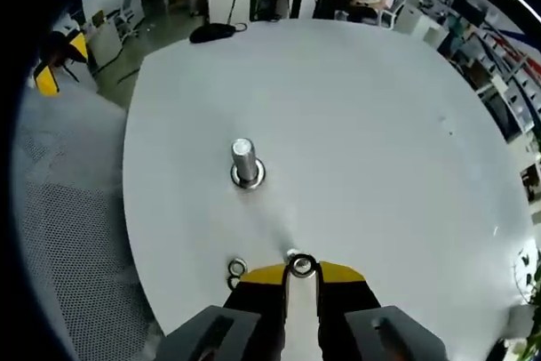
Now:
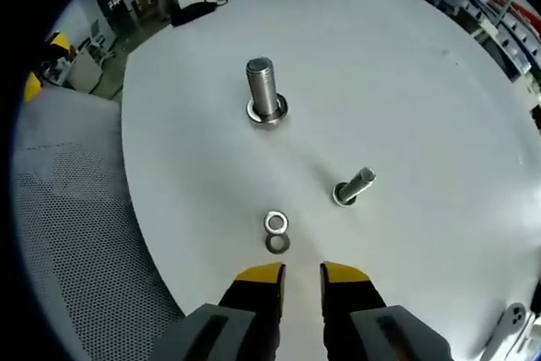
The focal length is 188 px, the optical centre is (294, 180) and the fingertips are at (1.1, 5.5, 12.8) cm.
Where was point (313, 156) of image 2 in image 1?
[278, 224]
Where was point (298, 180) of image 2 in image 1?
[261, 239]
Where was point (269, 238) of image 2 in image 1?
[230, 278]
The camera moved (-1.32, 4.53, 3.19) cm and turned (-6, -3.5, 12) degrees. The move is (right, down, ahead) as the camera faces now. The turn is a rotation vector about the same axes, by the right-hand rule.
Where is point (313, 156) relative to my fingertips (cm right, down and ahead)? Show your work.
In image 1: (278, 224)
Lens distortion: small
With the camera's turn undone = (278, 224) rotated by (6, 3.5, -12) degrees = (297, 205)
Shift in y = 205 - 156 = 49 px
Pixels from centre = 205 - 180 = 25 px
Depth = (focal length · move down - pixels from centre · move ahead) / shift = (188 · 4.53 - 25 · 3.19) / 49 = (851.64 - 79.75) / 49 = 771.89 / 49 = 15.8 cm
Right of the camera = (x - centre x) · depth / focal length = (313 - 294) · 15.8 / 188 = 1.6 cm
Down from the camera = (y - centre y) · depth / focal length = (156 - 180) · 15.8 / 188 = -2.0 cm
From the fingertips = (right, down, depth) - fingertips = (1.6, -2.0, 15.8) - (1.1, 5.5, 12.8) = (0.5, -7.5, 3.0) cm
Between the fingers? no
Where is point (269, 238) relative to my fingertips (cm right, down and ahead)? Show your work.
In image 1: (230, 278)
Lens distortion: too large to triangulate
Depth by eye ≈ 14.2 cm
Right of the camera ≈ -2.0 cm
Down from the camera ≈ 4.5 cm
From the fingertips = (right, down, depth) - fingertips = (-2.0, 4.5, 14.2) - (1.1, 5.5, 12.8) = (-3.1, -1.0, 1.4) cm
Between the fingers? maybe
